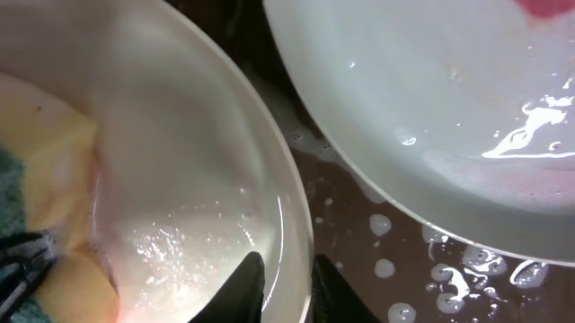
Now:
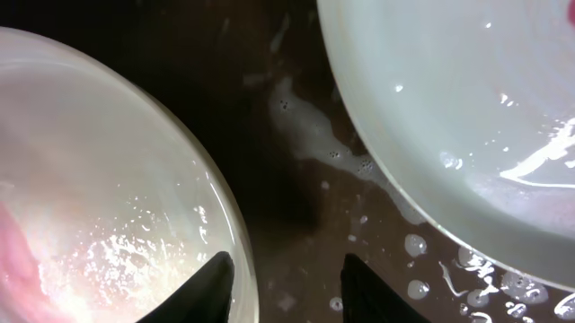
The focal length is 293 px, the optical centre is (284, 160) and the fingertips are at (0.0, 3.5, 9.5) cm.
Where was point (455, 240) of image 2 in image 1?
[416, 218]
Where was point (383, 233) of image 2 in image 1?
[347, 216]
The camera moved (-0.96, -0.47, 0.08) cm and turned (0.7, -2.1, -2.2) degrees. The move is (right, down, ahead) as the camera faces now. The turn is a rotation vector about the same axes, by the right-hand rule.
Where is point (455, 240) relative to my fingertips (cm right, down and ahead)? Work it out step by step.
In image 1: (416, 218)
Lens distortion: small
With the camera's turn undone = (416, 218) rotated by (-0.7, 2.1, 2.2) degrees = (427, 228)
Disparity in x = 427 - 455 = -28 px
Pixels from centre = 427 - 284 = 143 px
Depth = (focal length · move right - pixels from centre · move ahead) / disparity = (293 · (-0.96) - 143 · 0.08) / (-28) = (-281.28 - 11.44) / (-28) = -292.72 / (-28) = 10.5 cm
Right of the camera = (x - centre x) · depth / focal length = (455 - 284) · 10.5 / 293 = 6.1 cm
Down from the camera = (y - centre y) · depth / focal length = (240 - 160) · 10.5 / 293 = 2.9 cm
From the fingertips = (right, down, depth) - fingertips = (6.1, 2.9, 10.5) - (0.0, 3.5, 9.5) = (6.1, -0.6, 1.0) cm
Would the fingertips close on that exact spot? no
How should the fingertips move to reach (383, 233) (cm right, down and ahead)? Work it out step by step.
In image 1: (347, 216)
Lens distortion: small
With the camera's turn undone = (347, 216) rotated by (-0.7, 2.1, 2.2) degrees = (356, 223)
Disparity in x = 356 - 383 = -27 px
Pixels from centre = 356 - 284 = 72 px
Depth = (focal length · move right - pixels from centre · move ahead) / disparity = (293 · (-0.96) - 72 · 0.08) / (-27) = (-281.28 - 5.76) / (-27) = -287.04 / (-27) = 10.6 cm
Right of the camera = (x - centre x) · depth / focal length = (383 - 284) · 10.6 / 293 = 3.6 cm
Down from the camera = (y - centre y) · depth / focal length = (233 - 160) · 10.6 / 293 = 2.6 cm
From the fingertips = (right, down, depth) - fingertips = (3.6, 2.6, 10.6) - (0.0, 3.5, 9.5) = (3.6, -0.9, 1.1) cm
Would the fingertips close on that exact spot? maybe
